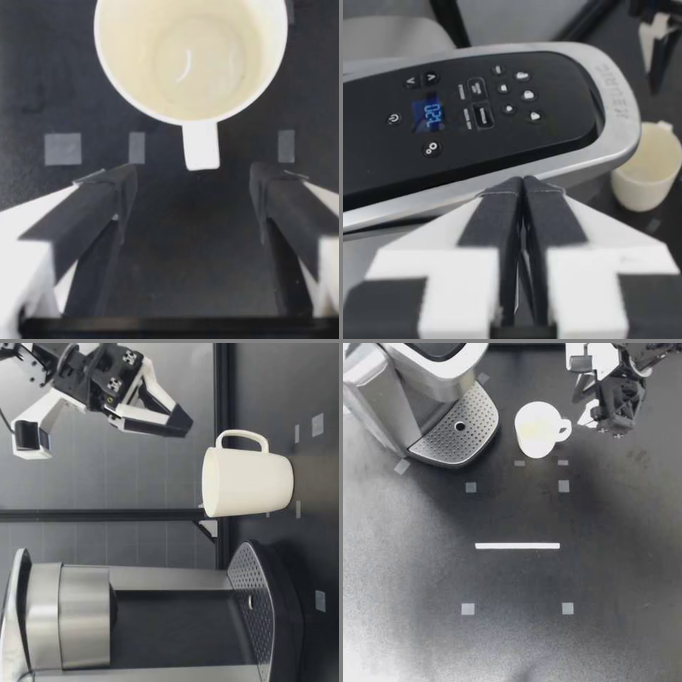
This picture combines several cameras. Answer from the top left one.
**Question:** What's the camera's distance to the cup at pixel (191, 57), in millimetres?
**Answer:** 263 millimetres

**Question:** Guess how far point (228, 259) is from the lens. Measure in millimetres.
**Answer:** 270 millimetres

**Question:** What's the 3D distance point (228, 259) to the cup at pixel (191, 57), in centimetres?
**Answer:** 12 centimetres

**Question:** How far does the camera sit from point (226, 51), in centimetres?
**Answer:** 26 centimetres

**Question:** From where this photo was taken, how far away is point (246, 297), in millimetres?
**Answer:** 270 millimetres

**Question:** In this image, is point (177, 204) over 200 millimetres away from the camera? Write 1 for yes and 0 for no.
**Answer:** 1

